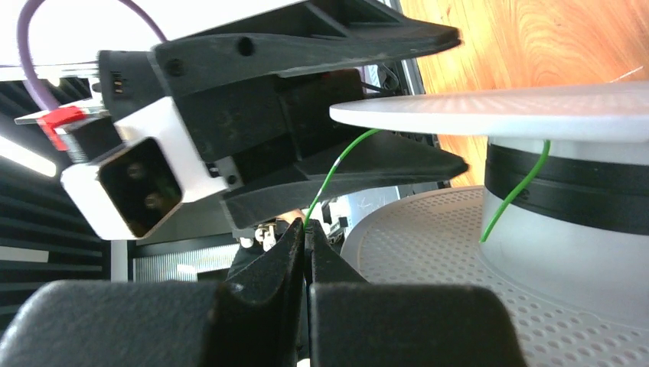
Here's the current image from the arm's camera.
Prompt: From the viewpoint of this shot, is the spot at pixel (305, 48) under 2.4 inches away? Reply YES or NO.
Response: NO.

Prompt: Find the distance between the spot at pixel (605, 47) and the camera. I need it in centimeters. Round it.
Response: The camera is separated from the spot at pixel (605, 47) by 21 centimeters.

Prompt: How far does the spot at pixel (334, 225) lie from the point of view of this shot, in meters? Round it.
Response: The z-distance from the camera to the spot at pixel (334, 225) is 1.01 meters.

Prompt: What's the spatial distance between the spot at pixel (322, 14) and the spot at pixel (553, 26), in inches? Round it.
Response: A string stretched from the spot at pixel (322, 14) to the spot at pixel (553, 26) would measure 8 inches.

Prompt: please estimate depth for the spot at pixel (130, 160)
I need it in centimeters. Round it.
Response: The spot at pixel (130, 160) lies at roughly 15 centimeters from the camera.

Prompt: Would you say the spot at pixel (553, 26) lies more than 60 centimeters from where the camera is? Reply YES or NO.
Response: NO.

